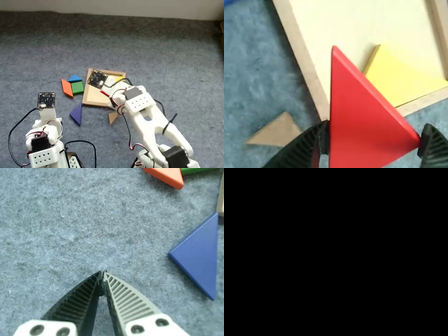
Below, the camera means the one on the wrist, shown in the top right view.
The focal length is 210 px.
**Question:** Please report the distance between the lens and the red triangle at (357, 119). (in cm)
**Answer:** 10.3cm

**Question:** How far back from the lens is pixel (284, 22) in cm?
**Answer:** 14.4cm

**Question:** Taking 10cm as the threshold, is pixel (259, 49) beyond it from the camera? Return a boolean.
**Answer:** true

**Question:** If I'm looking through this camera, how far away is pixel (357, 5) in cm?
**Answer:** 15.6cm

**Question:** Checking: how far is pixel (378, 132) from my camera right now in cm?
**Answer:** 10.6cm

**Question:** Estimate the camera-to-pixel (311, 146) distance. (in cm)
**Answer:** 10.0cm

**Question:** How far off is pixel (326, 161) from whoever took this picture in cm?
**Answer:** 16.9cm

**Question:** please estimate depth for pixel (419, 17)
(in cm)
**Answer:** 16.4cm

